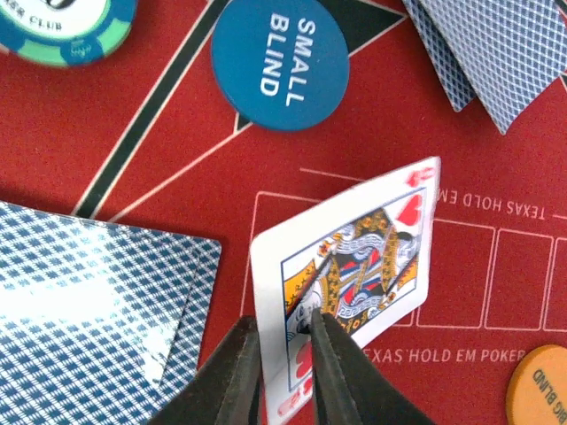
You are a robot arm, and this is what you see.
A person faces the camera. To push the orange disc near (536, 397) toward the card near (349, 258), which way should they slide it, their left or right?
A. right
B. left
A
Sweeping your eyes across from the left edge, would the orange disc near (536, 397) be seen after or before the midpoint?
A. before
B. after
B
